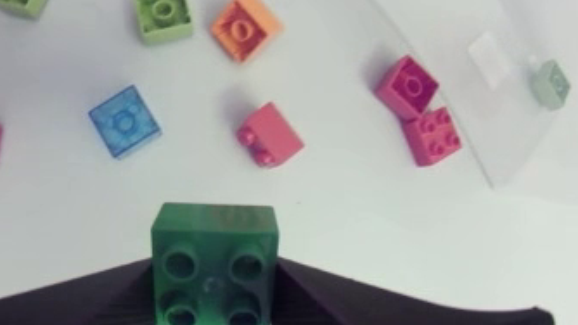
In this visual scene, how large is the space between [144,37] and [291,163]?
4.71 inches

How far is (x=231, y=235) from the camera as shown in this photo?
0.089 meters

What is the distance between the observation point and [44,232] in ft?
0.686

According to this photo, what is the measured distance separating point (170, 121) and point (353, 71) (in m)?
0.128

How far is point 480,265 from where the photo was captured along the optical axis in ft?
0.916

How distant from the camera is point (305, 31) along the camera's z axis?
26.0cm

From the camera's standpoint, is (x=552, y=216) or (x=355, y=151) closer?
(x=355, y=151)

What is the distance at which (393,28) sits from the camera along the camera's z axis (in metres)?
0.277

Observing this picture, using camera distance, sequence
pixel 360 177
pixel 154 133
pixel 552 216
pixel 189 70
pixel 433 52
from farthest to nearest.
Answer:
pixel 552 216
pixel 433 52
pixel 360 177
pixel 189 70
pixel 154 133

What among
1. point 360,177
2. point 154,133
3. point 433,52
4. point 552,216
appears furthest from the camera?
point 552,216

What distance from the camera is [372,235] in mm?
259

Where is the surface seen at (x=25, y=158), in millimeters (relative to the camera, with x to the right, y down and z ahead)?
(-166, -3, 210)

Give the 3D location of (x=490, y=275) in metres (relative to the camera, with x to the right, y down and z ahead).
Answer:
(0.167, 0.089, 0.281)

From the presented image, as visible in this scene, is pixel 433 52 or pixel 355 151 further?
pixel 433 52

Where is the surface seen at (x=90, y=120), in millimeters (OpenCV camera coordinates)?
(-122, -27, 222)

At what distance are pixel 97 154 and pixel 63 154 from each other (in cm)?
2.3

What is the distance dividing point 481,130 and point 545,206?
10.4 cm

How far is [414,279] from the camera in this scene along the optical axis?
0.264 metres

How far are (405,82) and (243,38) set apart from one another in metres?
0.109

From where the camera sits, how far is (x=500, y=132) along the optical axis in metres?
0.293

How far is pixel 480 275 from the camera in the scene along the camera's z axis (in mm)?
279

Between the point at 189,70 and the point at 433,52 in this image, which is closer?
the point at 189,70

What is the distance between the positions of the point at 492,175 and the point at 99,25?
0.311 m
